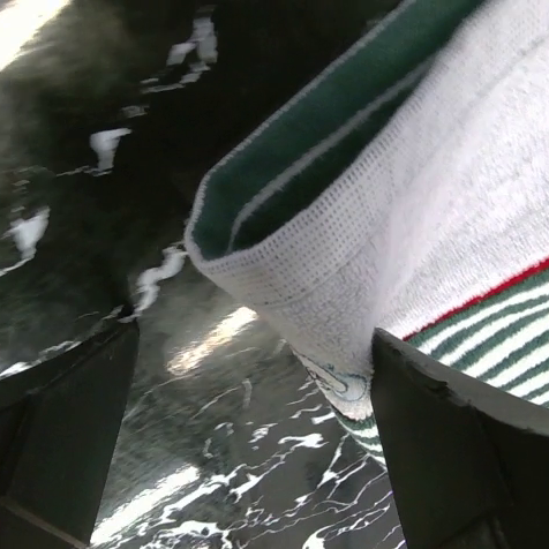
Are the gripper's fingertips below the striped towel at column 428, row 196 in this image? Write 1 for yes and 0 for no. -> 1.
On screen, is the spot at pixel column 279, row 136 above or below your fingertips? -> Above.
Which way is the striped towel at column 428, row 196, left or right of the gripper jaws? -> Right.
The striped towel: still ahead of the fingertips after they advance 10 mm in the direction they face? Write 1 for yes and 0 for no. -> 1
